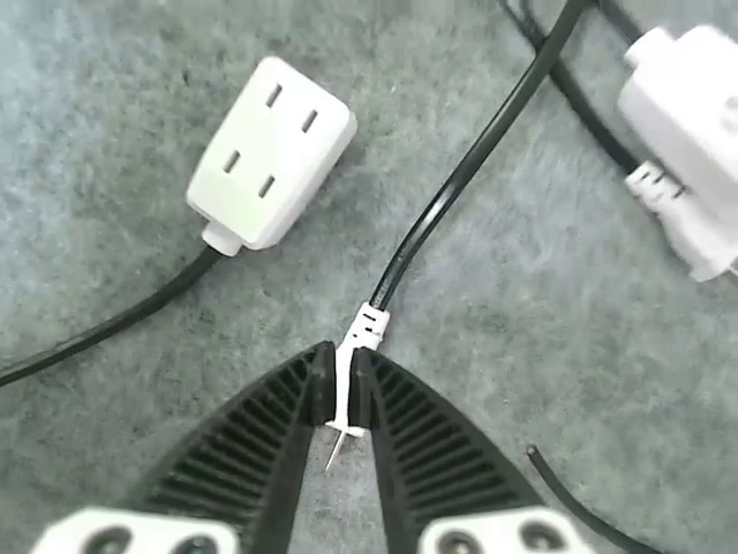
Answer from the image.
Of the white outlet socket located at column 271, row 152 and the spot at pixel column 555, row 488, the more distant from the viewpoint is the spot at pixel column 555, row 488.
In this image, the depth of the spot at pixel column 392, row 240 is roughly 16.9 centimetres.
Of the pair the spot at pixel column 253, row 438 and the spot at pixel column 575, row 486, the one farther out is the spot at pixel column 575, row 486.
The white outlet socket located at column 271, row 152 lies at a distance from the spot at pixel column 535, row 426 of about 12.0 centimetres.
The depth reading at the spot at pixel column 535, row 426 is 17.2 centimetres.
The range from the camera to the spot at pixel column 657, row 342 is 17.1 centimetres.
